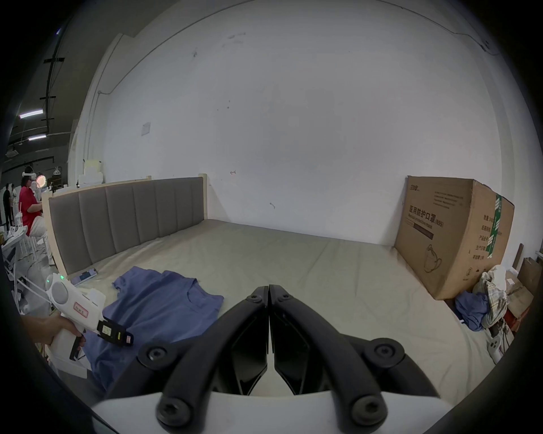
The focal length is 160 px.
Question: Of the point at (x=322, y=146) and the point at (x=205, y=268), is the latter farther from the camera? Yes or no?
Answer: No.

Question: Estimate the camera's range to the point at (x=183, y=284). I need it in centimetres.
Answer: 47.9 cm.

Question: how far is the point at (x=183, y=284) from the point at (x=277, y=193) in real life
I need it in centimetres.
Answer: 83.3 cm.

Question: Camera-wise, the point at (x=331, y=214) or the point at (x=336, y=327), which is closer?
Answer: The point at (x=336, y=327).

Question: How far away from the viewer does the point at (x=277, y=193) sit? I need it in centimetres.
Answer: 111.8 cm.

